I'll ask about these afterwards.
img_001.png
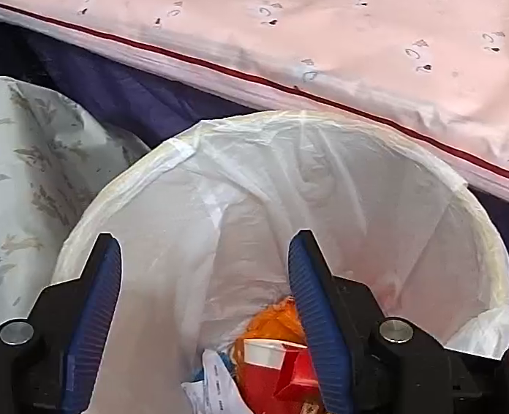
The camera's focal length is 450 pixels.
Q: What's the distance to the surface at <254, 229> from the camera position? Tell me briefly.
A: Looks like 371 mm.
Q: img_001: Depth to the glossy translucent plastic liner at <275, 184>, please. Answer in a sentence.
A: It's roughly 340 mm from the lens.
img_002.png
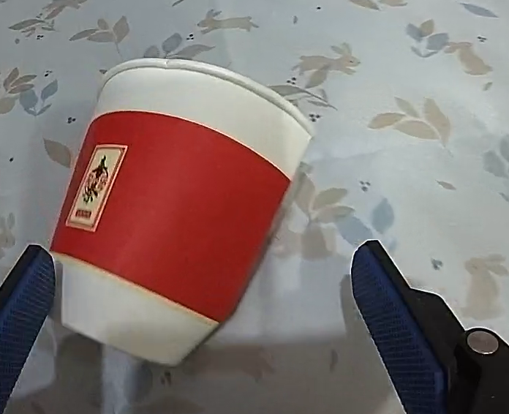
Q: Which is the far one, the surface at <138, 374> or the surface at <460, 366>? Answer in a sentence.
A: The surface at <138, 374> is farther.
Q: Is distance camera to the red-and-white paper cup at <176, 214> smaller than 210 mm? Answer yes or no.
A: Yes
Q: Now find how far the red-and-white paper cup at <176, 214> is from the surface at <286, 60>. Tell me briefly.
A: roughly 105 mm
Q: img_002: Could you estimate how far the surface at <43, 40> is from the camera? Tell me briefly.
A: 220 mm, roughly.
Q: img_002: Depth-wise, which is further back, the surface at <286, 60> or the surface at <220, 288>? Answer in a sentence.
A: The farther one is the surface at <286, 60>.
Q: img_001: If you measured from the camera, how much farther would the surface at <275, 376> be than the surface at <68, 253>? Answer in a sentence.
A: That's about 120 mm.
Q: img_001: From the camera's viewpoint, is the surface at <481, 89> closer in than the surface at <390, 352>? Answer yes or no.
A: No
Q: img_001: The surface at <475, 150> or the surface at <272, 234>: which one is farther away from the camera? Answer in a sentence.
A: It's the surface at <272, 234>.
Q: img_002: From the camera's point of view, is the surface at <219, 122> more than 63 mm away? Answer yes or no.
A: Yes
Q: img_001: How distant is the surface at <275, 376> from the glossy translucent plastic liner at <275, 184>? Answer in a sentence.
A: My estimate is 163 mm.
